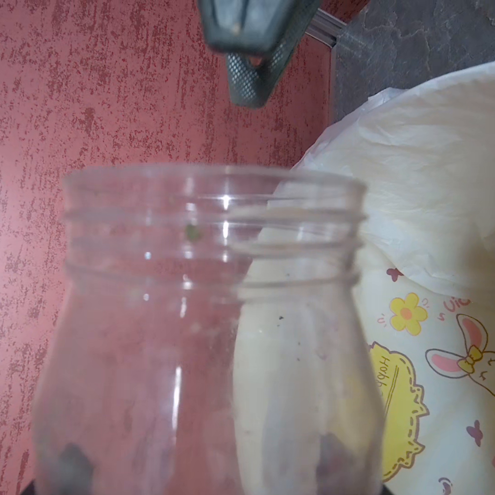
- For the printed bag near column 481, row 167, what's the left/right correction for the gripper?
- Maybe 16.4 cm to the right.
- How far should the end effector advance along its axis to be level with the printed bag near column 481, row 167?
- Close to 12.6 cm.
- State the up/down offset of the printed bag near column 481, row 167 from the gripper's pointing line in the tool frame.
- Target offset 5.8 cm up.
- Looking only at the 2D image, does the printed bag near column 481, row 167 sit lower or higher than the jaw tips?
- The printed bag near column 481, row 167 is higher in the 2D image.
